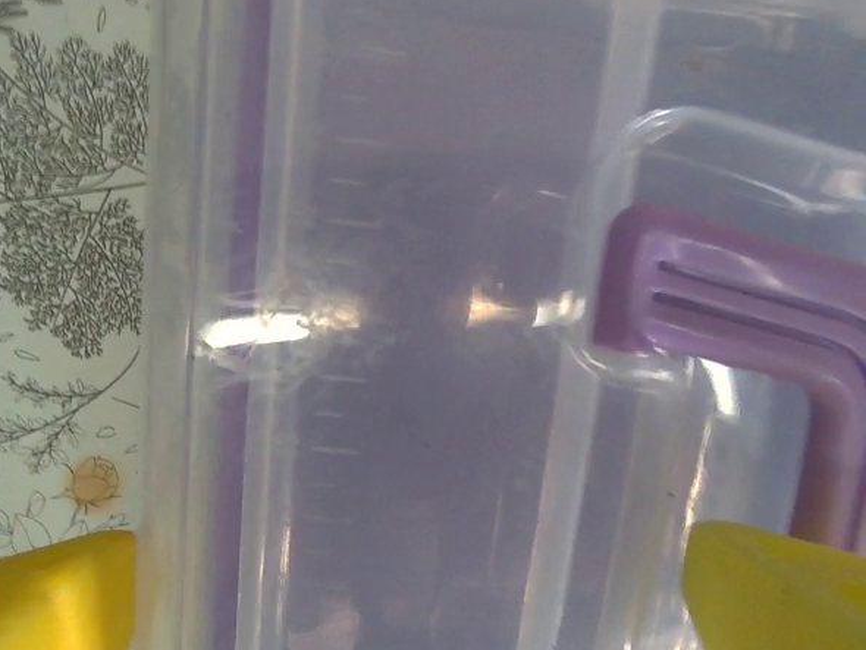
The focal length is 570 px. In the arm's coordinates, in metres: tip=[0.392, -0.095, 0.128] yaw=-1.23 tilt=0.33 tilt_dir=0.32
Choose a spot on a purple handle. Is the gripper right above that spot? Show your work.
Purple handle: at (692, 286)
Where the gripper would land: (407, 406)
Gap right in the image ≈ 0.095 m
Gap up in the image ≈ 0.040 m
Image right, in the arm's axes = (cos(yaw), sin(yaw)) = (cos(-1.23), sin(-1.23)) = (0.334, -0.942)
Image up, in the arm's axes = (-sin(yaw), cos(yaw)) = (0.942, 0.334)
Move = gap right × image right + gap up × image up = 0.095 × (0.334, -0.942) + 0.040 × (0.942, 0.334) = (0.069, -0.076) m
New position = tip + move = (0.392, -0.095) + (0.069, -0.076) = (0.461, -0.171) m
Length of the move = √(0.069² + (-0.076)²) = 0.103 m
Lined up (within 0.02 m)? 0.103 ≥ 0.02, so no
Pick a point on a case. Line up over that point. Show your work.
Case: at (436, 462)
Where the gripper would land: (407, 406)
Gap right in the image ≈ 0.010 m
Gap up in the image ≈ -0.022 m
Image right, in the arm's axes = (cos(yaw), sin(yaw)) = (cos(-1.23), sin(-1.23)) = (0.334, -0.942)
Image up, in the arm's axes = (-sin(yaw), cos(yaw)) = (0.942, 0.334)
Move = gap right × image right + gap up × image up = 0.010 × (0.334, -0.942) + (-0.022) × (0.942, 0.334) = (-0.017, -0.017) m
New position = tip + move = (0.392, -0.095) + (-0.017, -0.017) = (0.375, -0.112) m
Length of the move = √((-0.017)² + (-0.017)²) = 0.024 m
Lined up before the move (within 0.02 m)? 0.024 ≥ 0.02, so no
